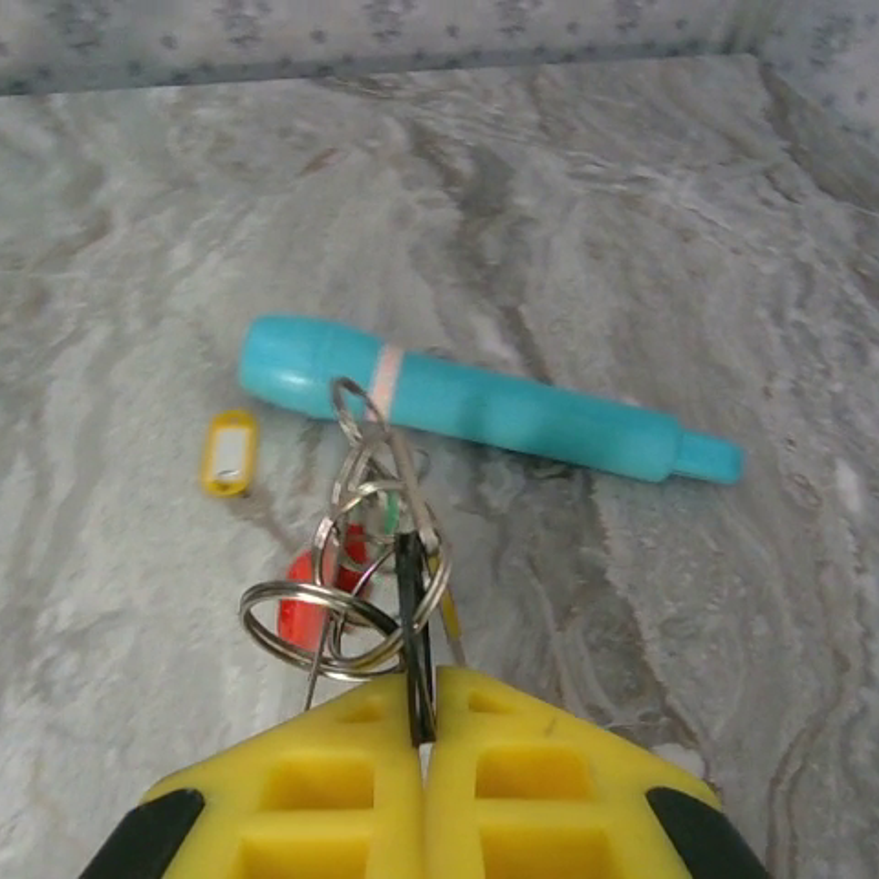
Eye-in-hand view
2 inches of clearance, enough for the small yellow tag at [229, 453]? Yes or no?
yes
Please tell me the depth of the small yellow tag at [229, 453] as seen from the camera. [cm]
approximately 32.2 centimetres
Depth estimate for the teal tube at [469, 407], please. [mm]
approximately 320 millimetres
